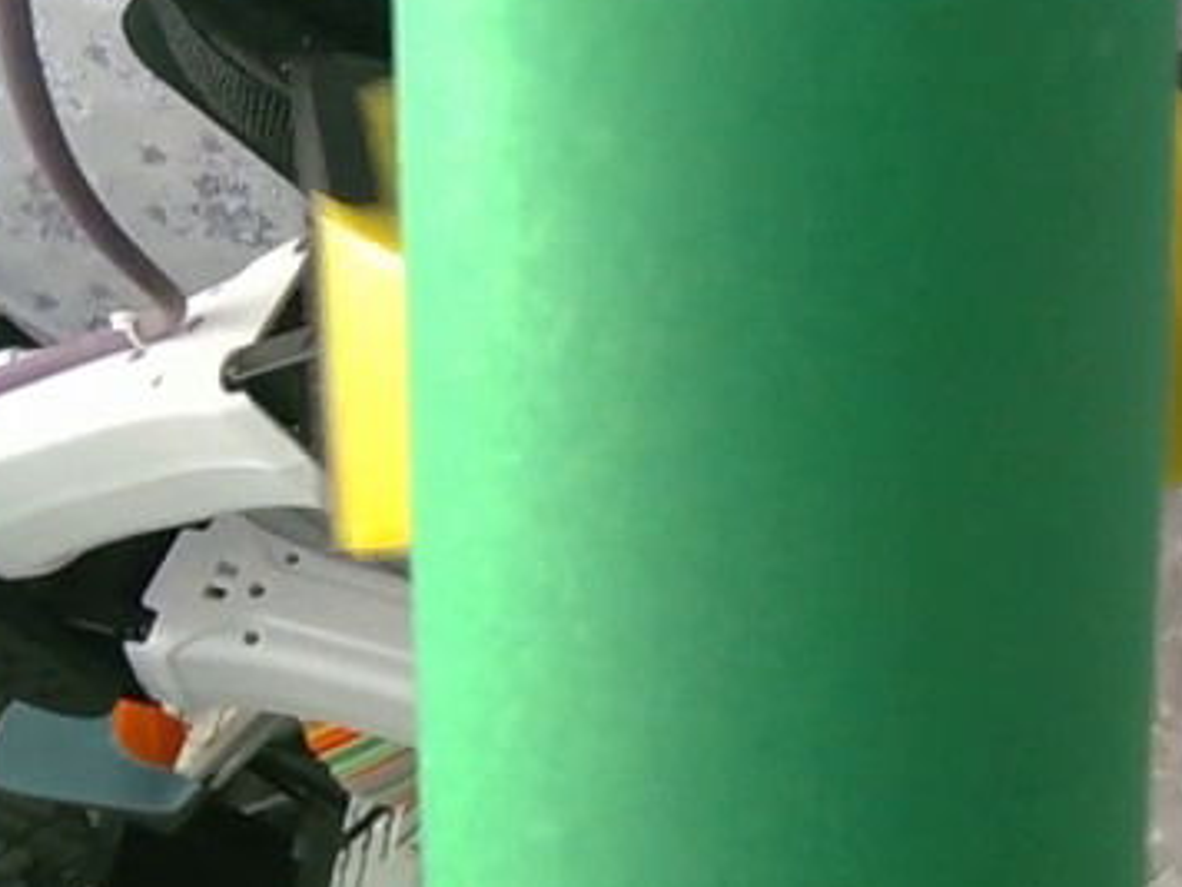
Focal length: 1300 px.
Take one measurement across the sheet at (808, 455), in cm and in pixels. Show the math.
True size ~ 2.9 cm
Opposite edges: (416, 455), (1163, 455)
Apparent size = 1163 - 416 = 747 px
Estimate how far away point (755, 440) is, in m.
0.044
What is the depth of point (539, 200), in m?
0.046
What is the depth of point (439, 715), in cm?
5.2
